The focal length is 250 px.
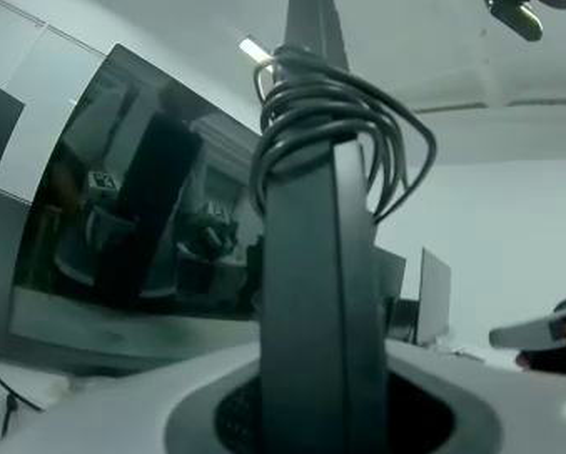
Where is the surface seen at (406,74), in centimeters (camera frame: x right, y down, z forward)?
(148.0, -190.0, 254.7)

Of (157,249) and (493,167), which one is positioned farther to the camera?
(493,167)

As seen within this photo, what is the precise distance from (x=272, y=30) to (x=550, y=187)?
3.572 meters

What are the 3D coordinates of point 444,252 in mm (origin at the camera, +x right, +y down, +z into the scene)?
(1695, 294, 2317)

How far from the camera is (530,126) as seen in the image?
6.117 feet

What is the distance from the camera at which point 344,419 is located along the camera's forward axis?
68 mm

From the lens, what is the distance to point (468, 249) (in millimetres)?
2130

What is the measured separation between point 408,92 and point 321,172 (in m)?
3.838

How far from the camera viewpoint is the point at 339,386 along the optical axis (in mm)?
71

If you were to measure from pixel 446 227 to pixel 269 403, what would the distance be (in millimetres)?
2908

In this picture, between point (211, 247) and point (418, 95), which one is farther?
point (418, 95)

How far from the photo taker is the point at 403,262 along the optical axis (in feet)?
4.249

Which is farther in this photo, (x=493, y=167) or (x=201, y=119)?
(x=493, y=167)

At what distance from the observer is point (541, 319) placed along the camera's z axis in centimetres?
15.1

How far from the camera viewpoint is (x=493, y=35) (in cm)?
149.7

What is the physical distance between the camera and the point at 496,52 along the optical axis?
163.9cm

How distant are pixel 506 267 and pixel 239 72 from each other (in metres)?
3.719

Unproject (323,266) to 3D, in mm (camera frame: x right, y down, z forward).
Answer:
(13, 13, 82)

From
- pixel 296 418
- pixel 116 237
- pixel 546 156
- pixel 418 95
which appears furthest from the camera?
pixel 418 95

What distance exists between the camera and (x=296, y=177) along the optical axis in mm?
96

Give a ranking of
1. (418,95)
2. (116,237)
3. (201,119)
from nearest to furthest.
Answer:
(116,237) → (201,119) → (418,95)

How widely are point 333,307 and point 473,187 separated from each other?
3.024 m

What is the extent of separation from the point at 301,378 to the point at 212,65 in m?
3.393
